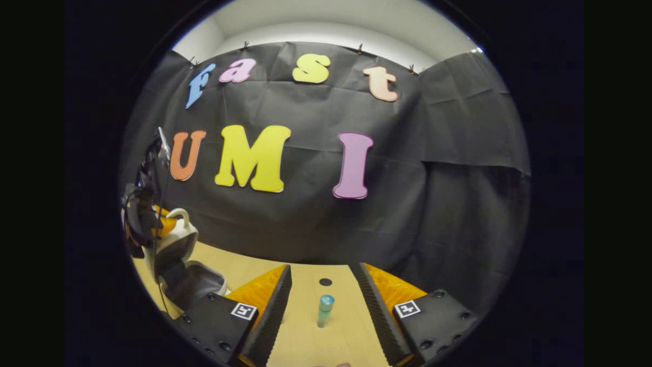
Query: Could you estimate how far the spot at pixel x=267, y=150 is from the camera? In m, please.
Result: 0.779 m
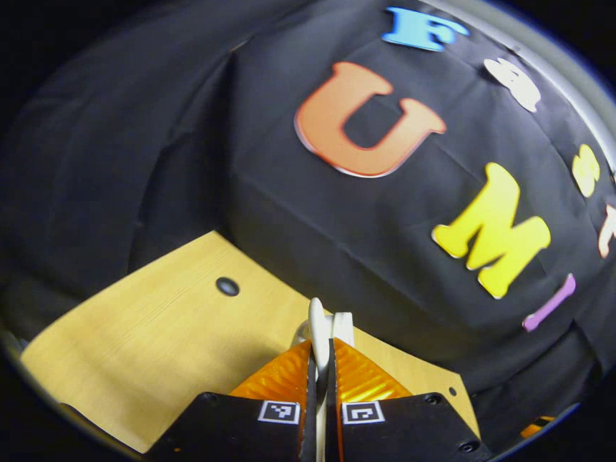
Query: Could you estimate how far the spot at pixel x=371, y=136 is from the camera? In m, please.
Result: 0.451 m
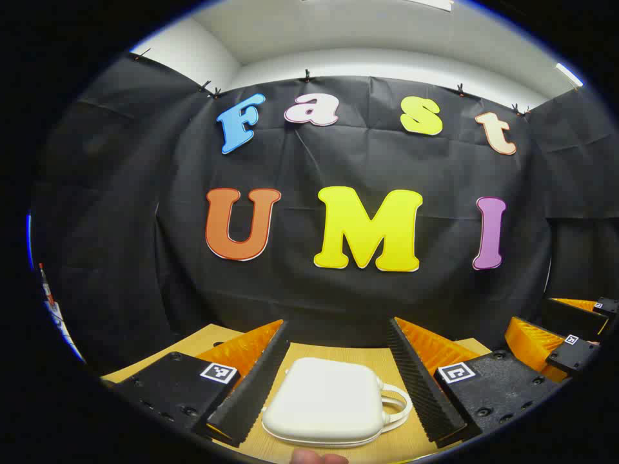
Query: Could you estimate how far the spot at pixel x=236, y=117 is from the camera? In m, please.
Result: 0.759 m
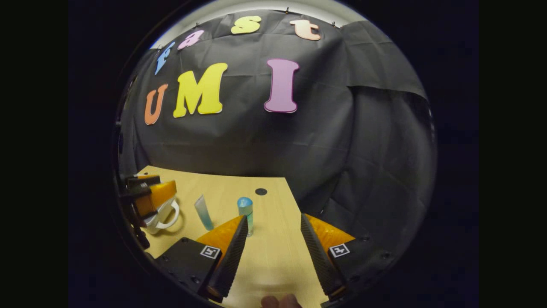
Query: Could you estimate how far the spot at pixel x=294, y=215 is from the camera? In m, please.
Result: 0.476 m
